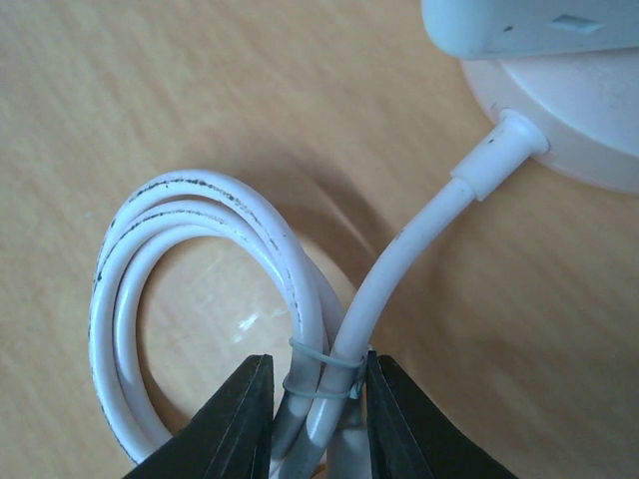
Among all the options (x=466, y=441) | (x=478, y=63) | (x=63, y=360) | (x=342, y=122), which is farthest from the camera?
(x=63, y=360)

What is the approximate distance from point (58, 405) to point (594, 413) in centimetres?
17.6

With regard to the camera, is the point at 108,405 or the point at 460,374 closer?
the point at 460,374

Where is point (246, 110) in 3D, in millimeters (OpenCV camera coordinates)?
(-23, -41, 126)

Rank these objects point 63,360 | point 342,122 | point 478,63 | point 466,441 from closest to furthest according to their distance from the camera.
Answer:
point 466,441 < point 478,63 < point 342,122 < point 63,360

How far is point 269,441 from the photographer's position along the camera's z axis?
8.6 cm

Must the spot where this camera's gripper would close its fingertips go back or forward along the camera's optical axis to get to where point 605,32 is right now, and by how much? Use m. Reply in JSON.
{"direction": "back", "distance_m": 0.028}

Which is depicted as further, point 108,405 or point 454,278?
point 108,405

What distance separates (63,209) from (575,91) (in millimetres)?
166

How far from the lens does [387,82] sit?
4.45 inches

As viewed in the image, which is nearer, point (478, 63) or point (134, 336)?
point (478, 63)

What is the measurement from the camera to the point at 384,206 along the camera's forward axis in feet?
0.370

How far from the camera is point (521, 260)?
0.102m

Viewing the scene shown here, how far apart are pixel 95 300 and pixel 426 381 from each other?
108 mm

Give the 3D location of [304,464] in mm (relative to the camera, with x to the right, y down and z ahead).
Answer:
(-3, 48, 82)

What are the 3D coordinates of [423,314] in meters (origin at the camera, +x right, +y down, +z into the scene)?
(0.030, 0.022, 0.109)

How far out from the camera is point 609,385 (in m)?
0.096

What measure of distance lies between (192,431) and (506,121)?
8.8 cm

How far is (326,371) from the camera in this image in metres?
0.085

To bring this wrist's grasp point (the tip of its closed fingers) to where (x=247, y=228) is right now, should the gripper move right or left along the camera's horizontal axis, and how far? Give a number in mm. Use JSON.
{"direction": "left", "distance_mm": 19}

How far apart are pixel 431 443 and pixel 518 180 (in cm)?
7.4

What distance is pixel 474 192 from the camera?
9.2cm

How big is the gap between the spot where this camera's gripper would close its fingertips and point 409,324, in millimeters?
31

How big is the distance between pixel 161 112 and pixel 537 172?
120 millimetres

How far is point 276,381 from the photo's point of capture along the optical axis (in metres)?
0.121

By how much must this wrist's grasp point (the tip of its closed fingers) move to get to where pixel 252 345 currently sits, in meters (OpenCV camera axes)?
(-0.021, 0.001, 0.029)

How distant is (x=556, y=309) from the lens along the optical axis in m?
0.099
